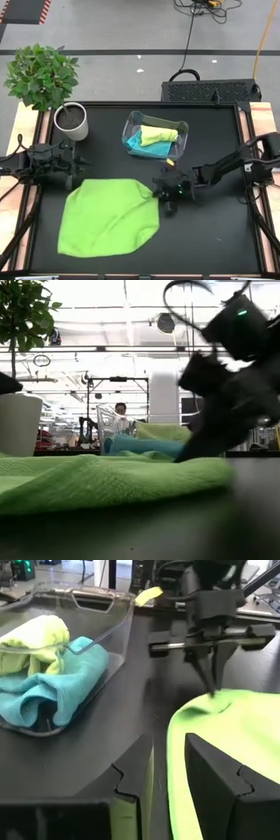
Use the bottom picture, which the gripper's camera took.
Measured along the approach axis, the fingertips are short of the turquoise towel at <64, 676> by 193 millimetres.
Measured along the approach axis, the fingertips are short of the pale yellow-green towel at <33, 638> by 224 millimetres.
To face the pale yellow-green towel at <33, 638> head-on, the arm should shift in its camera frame up.
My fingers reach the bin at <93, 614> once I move 104 millimetres to the left, 51 millimetres up and 369 millimetres forward.
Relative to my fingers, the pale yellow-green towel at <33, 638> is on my left.
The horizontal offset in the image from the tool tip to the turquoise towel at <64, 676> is 108 millimetres to the left.
